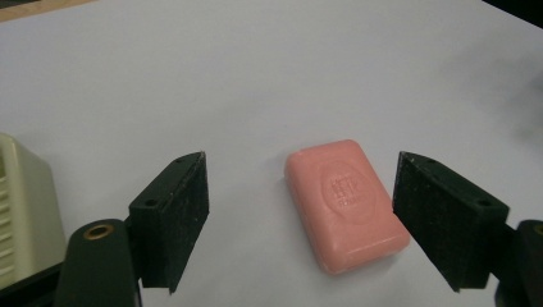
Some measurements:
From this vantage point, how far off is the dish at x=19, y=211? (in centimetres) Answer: 14.3 centimetres
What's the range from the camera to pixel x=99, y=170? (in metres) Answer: 0.194 metres
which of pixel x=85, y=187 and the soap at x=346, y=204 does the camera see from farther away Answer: pixel x=85, y=187
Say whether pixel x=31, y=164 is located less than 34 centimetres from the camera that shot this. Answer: yes
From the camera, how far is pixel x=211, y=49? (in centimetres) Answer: 27.8 centimetres
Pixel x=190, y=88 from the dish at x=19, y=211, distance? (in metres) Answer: 0.146 metres
